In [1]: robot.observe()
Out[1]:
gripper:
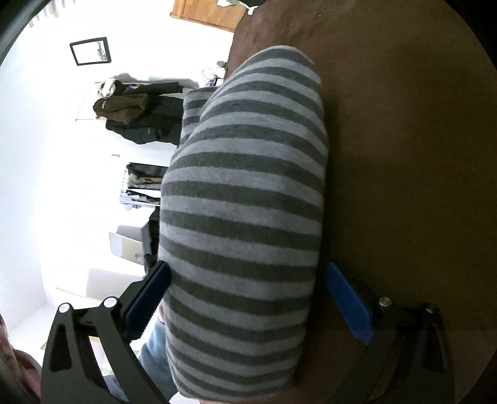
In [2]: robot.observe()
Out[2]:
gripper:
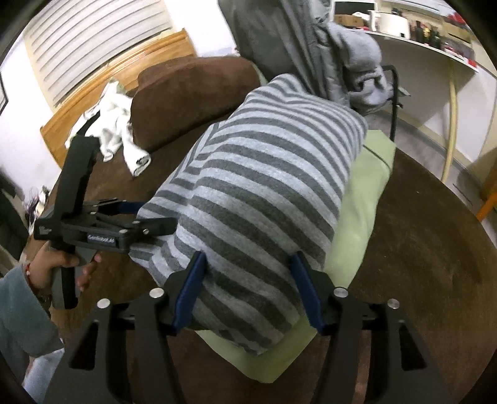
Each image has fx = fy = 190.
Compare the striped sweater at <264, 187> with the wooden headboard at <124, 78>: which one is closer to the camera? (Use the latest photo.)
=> The striped sweater
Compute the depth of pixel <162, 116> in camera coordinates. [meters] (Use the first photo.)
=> 1.39 m
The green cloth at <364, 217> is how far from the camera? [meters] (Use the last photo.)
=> 0.18 m
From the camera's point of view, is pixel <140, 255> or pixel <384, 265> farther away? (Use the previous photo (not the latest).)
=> Pixel <140, 255>
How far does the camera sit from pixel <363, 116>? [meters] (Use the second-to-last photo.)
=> 0.11 m
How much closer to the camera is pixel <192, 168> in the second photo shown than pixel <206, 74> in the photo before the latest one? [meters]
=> 1.27 m
